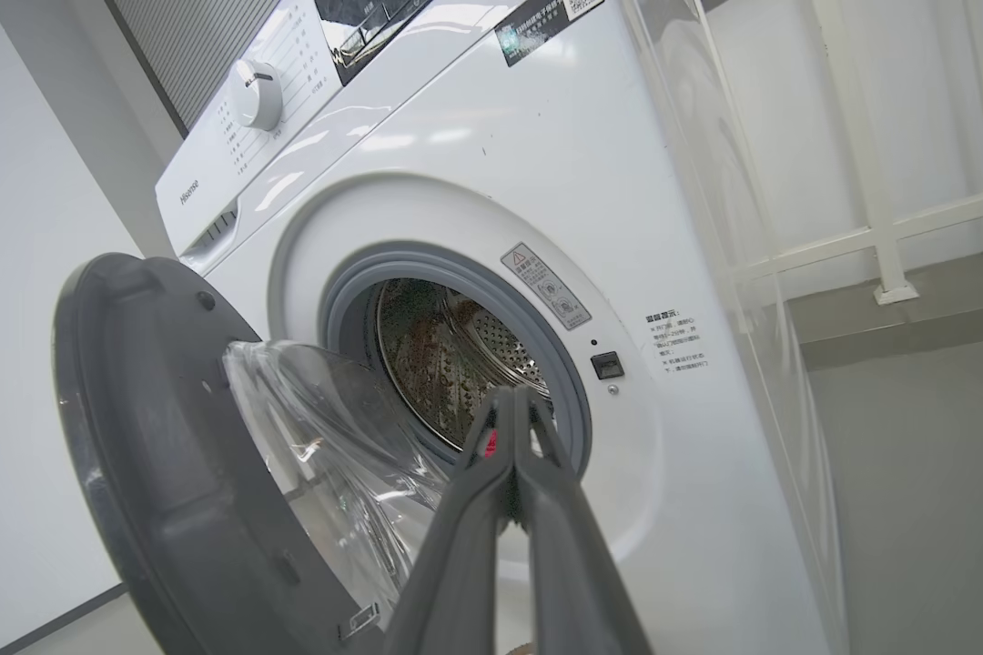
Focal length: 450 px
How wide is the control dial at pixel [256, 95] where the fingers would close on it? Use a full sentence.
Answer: A grasp on the control dial at pixel [256, 95] requires a jaw opening of about 4.3 cm.
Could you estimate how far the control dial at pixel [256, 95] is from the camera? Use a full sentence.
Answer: Along the camera's viewing axis, the control dial at pixel [256, 95] is 36.1 cm out.
